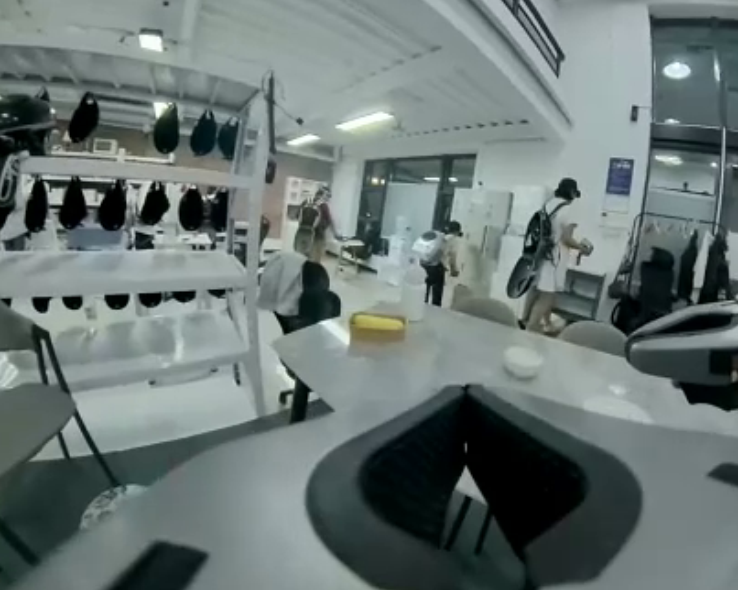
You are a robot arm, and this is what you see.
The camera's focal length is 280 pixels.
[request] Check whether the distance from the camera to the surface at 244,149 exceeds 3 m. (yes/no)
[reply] No
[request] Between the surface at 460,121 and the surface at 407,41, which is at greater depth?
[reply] The surface at 460,121
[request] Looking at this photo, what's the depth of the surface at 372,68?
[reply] 2.47 m
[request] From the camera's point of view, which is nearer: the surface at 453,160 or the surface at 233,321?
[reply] The surface at 233,321
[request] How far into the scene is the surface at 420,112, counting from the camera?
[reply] 3.47 m
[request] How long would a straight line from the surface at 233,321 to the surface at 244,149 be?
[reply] 1.01 m
